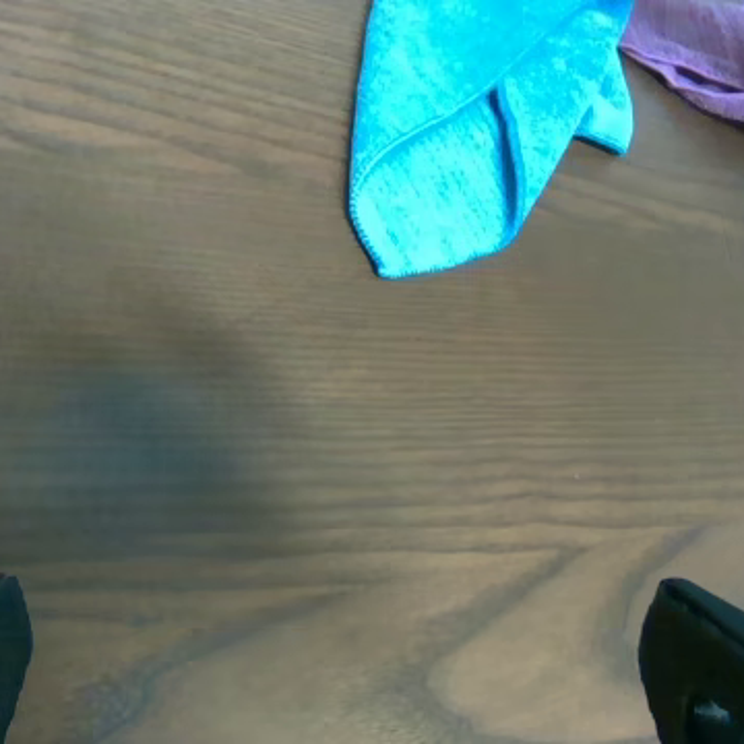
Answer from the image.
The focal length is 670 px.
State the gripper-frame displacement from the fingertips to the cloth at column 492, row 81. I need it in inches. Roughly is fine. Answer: right by 4, up by 2, forward by 14
